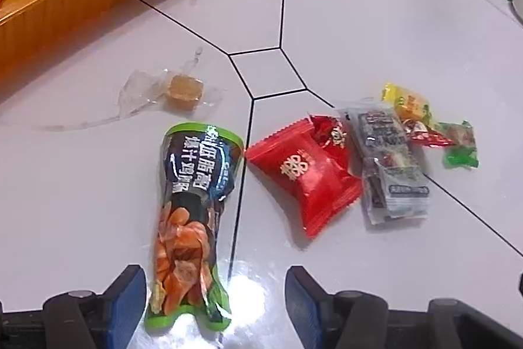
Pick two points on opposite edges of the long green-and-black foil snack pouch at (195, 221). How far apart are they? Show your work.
Real size ≈ 10.5 cm
Edges: (188, 313), (204, 124)
Apparent size = √((204 - 188)² + (313 - 124)²) = 190 px
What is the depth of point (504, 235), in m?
0.272
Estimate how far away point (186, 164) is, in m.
0.236
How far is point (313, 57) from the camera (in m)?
0.333
